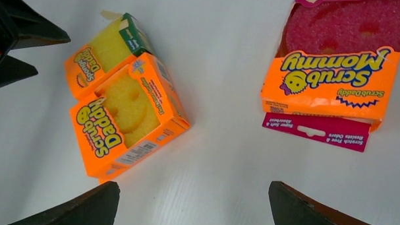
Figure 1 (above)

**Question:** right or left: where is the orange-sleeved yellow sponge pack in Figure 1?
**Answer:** left

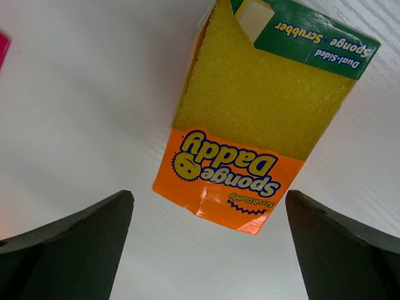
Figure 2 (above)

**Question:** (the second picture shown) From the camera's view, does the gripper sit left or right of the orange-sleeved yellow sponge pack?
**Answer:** left

